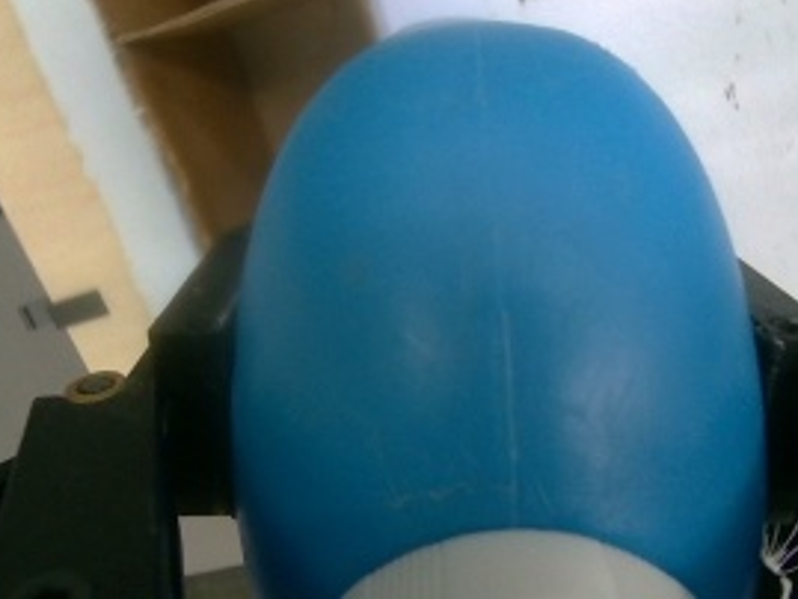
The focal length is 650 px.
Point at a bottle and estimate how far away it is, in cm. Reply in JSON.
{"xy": [493, 318], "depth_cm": 6.6}
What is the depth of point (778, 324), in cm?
7.9
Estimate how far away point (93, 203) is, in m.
0.46
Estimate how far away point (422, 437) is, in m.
0.06
